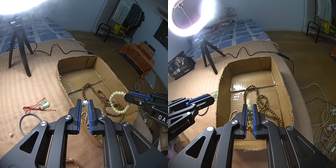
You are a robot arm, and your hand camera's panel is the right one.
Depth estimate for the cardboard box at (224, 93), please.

Roughly 233 mm

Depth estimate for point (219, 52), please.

Roughly 381 mm

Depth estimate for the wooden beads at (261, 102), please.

Roughly 231 mm

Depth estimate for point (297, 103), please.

Roughly 226 mm

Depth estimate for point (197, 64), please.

Roughly 436 mm

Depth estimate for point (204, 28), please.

Roughly 718 mm

